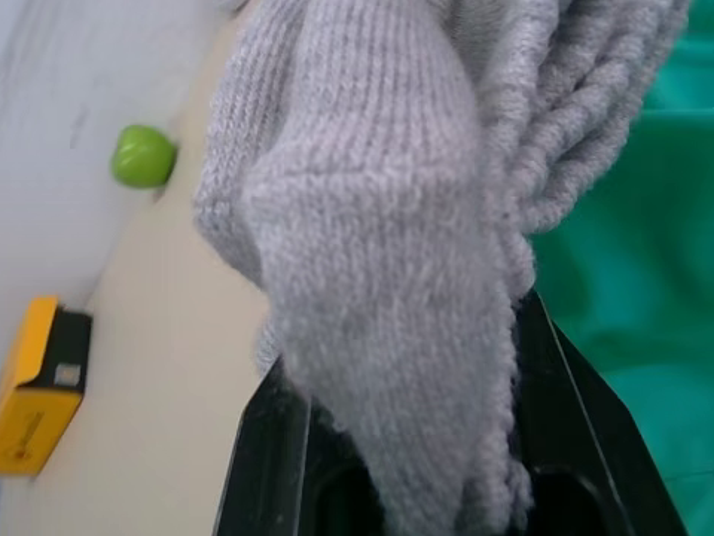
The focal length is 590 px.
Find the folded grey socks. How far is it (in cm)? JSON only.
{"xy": [396, 249], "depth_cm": 5.4}
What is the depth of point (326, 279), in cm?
5.4
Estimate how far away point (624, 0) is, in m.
0.077
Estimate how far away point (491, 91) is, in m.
0.070
